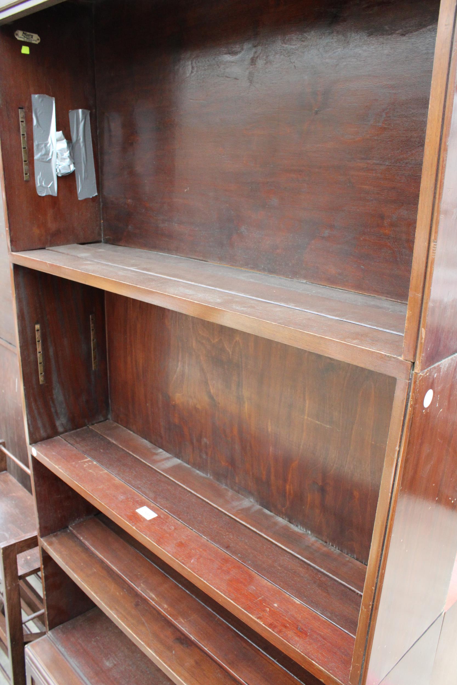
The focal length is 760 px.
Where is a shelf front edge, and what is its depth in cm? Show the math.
Location: (215, 312)
Opposite edges: (15, 252), (409, 370)
Size in the image = sqrt((409 - 15)^2 + (370 - 252)^2) = 411 px
Real size ≈ 76.0 cm
Distance = focal length * real size / size in the image = 760 * 76.0 / 411 = 140.5 cm
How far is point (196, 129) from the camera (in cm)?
180.8
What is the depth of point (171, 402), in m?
2.094
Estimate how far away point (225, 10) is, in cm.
168.1
